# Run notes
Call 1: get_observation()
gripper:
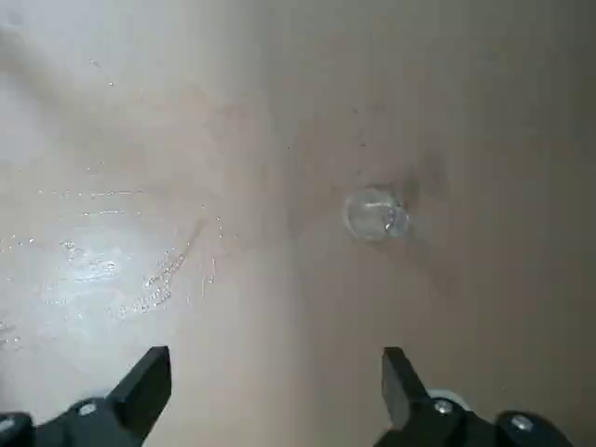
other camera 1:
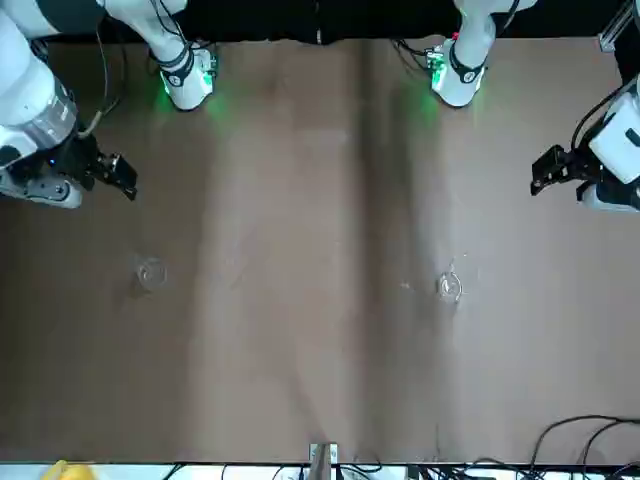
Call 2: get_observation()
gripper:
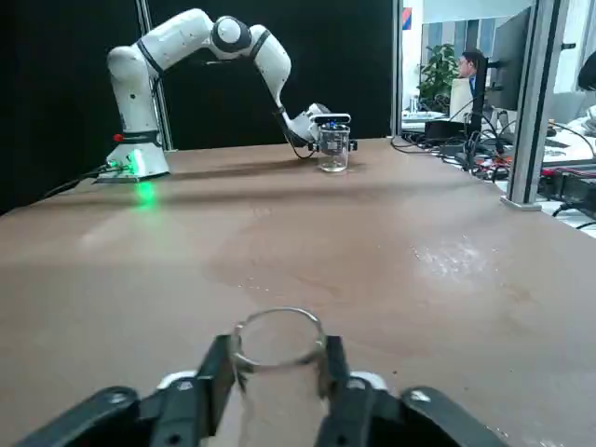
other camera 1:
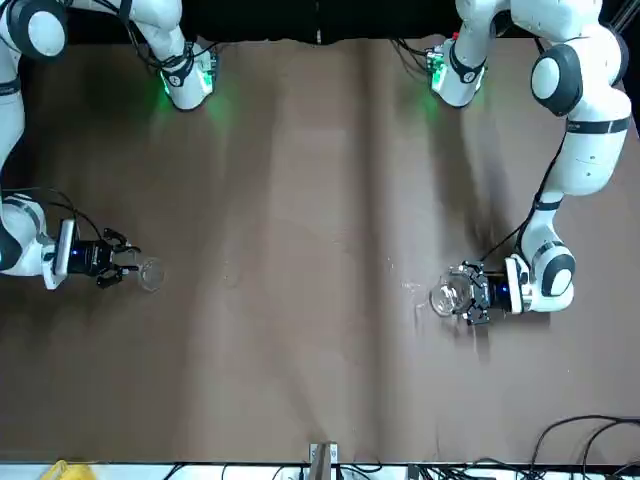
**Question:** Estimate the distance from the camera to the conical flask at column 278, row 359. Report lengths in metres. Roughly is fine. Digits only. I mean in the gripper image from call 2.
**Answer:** 0.13

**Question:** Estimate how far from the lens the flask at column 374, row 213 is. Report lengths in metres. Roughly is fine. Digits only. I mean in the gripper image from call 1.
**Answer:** 0.60

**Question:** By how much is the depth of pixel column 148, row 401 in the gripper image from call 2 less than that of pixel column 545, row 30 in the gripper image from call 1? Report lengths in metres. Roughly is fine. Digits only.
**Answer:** 0.48

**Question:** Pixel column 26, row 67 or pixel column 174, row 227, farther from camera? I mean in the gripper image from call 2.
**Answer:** pixel column 26, row 67

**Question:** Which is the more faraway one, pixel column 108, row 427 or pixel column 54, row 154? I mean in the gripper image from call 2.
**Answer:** pixel column 54, row 154

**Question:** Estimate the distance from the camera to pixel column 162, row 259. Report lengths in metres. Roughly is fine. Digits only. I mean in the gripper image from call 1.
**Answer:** 0.60

